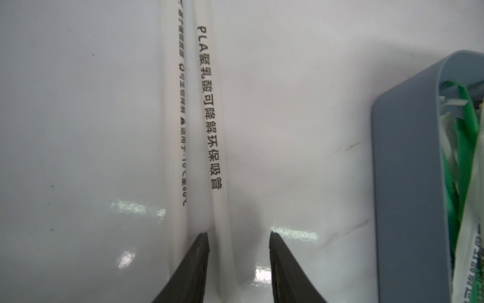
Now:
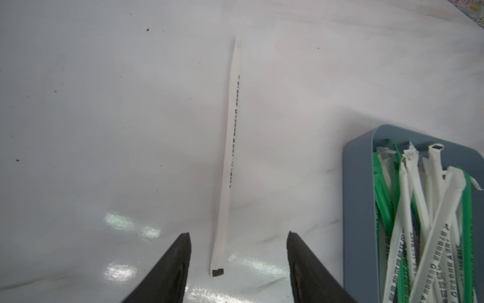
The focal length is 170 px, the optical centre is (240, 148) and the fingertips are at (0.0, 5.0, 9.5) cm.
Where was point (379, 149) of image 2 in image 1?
[438, 97]
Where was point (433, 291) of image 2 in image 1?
out of view
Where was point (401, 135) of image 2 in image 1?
[477, 69]
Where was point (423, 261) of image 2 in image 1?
out of view
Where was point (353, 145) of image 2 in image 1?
[396, 94]
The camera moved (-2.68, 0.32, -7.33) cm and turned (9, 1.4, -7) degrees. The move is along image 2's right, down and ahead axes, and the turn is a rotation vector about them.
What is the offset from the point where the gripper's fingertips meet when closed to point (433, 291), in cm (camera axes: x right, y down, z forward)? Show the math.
In image 1: out of view, so can't triangulate
Depth ≈ 16.4 cm
Right of the camera ≈ 18.8 cm
Down from the camera ≈ 13.0 cm
From the fingertips = (right, down, depth) - fingertips = (18.8, 13.0, 16.4) - (0.0, 5.0, 9.5) = (18.8, 8.0, 6.9) cm
Between the fingers? no
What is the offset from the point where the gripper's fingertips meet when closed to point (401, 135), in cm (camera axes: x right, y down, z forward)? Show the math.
In image 1: (477, 69)
Lens distortion: small
Without the rotation = (477, 69) rotated by (-9, -1.4, 7) degrees = (461, 128)
Parallax in x = 461 - 401 = 60 px
Pixels from centre = 461 - 240 = 221 px
Depth = (focal length × move right - pixels from centre × move ahead) / parallax = (170 × (-2.68) - 221 × (-7.33)) / 60 = (-455.6 - (-1619.93)) / 60 = 1164.33 / 60 = 19.4 cm
Right of the camera = (x - centre x) × depth / focal length = (401 - 240) × 19.4 / 170 = 18.4 cm
Down from the camera = (y - centre y) × depth / focal length = (135 - 148) × 19.4 / 170 = -1.5 cm
From the fingertips = (right, down, depth) - fingertips = (18.4, -1.5, 19.4) - (0.0, 5.0, 9.5) = (18.4, -6.5, 9.9) cm
Between the fingers? no
